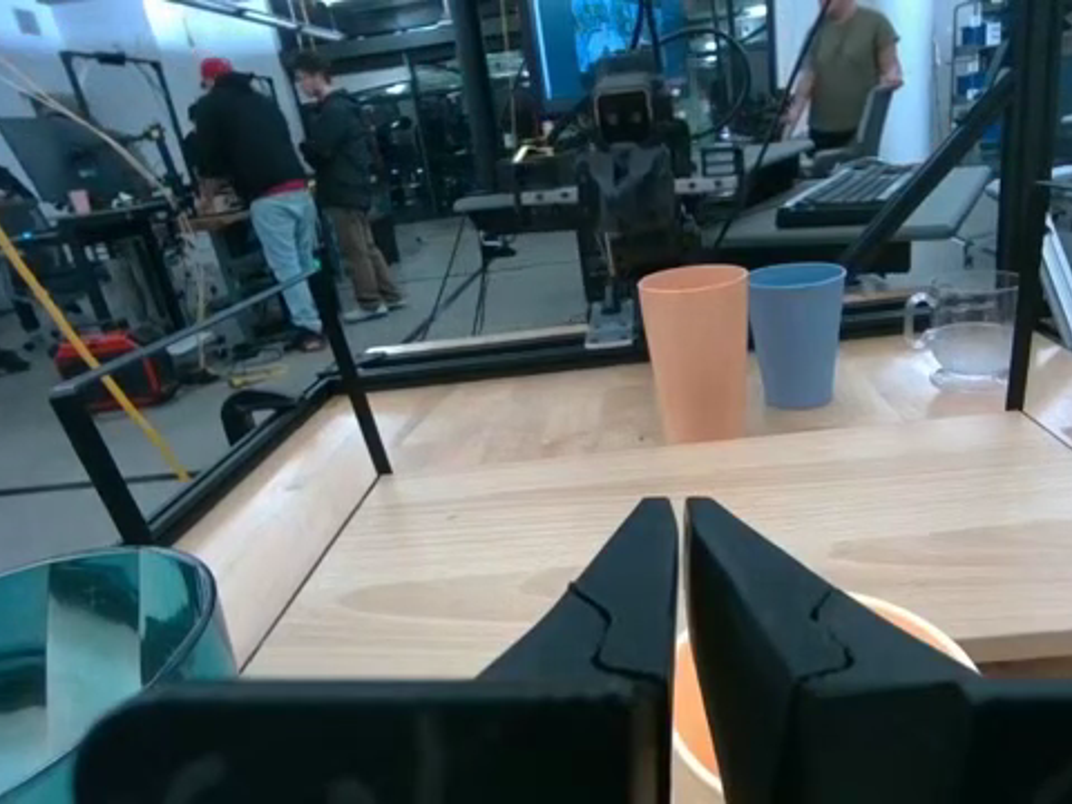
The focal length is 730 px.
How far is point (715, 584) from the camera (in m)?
0.08
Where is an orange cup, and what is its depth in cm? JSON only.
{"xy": [693, 298], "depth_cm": 48.5}
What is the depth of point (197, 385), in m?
4.10
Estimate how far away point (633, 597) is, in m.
0.07
